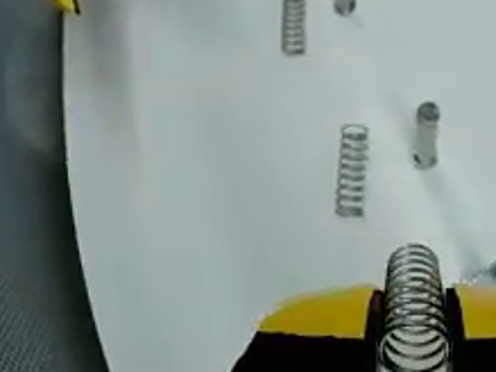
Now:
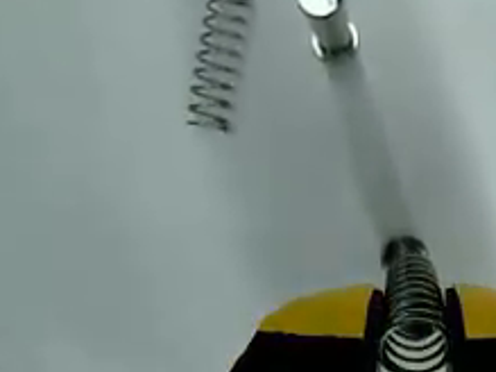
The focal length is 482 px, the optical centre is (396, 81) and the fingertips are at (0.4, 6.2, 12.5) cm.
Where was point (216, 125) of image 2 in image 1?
[355, 213]
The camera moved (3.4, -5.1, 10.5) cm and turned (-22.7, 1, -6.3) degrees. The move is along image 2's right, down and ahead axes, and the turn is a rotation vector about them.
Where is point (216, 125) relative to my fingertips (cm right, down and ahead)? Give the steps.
Same point in image 1: (355, 213)
Lens distortion: small
Corrected for the turn = (355, 213) rotated by (22.7, -1, 6.3) degrees = (344, 13)
Shift in x = 344 − 216 = 128 px
Pixels from centre = 344 − 396 = -52 px
Depth = (focal length × move right − pixels from centre × move ahead) / shift = (482 × 3.4 − (-52) × 10.5) / 128 = (1638.8 − (-546)) / 128 = 2184.8 / 128 = 17.1 cm
Right of the camera ≈ -6.8 cm
Down from the camera ≈ 1.7 cm
Offset = (right, down, depth) − fingertips = (-6.8, 1.7, 17.1) − (0.4, 6.2, 12.5) = (-7.2, -4.5, 4.6) cm
Would closing now pinch that exact spot? no
